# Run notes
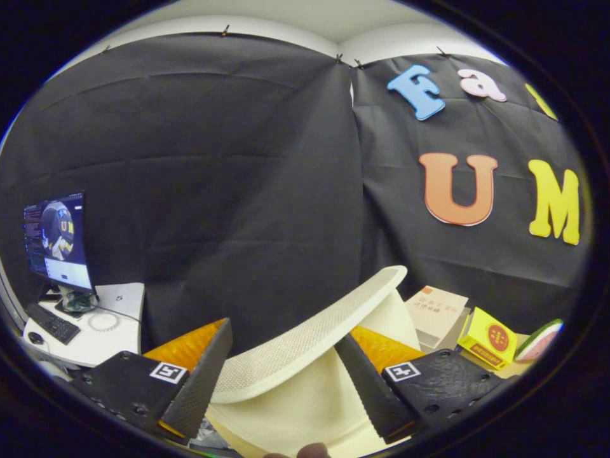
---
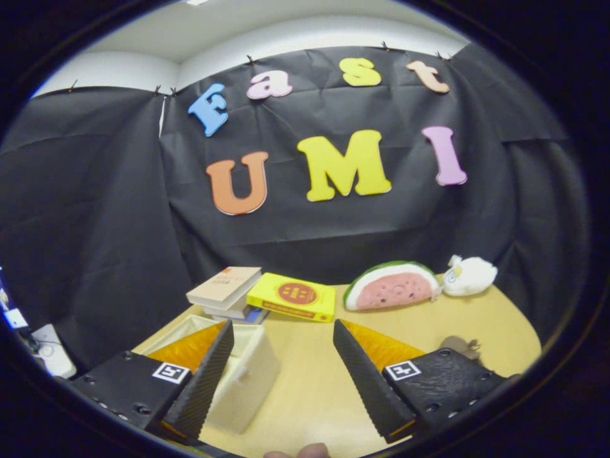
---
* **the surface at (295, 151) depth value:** 0.838 m
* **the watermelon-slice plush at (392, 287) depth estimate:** 0.541 m
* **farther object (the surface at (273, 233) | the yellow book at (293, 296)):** the surface at (273, 233)
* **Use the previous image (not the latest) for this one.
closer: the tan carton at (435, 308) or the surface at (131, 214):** the tan carton at (435, 308)
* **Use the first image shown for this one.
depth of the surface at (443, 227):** 0.686 m
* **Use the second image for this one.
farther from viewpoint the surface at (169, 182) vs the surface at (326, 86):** the surface at (169, 182)
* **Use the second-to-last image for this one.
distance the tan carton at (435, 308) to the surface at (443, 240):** 0.365 m
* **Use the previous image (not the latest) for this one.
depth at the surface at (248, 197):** 0.752 m
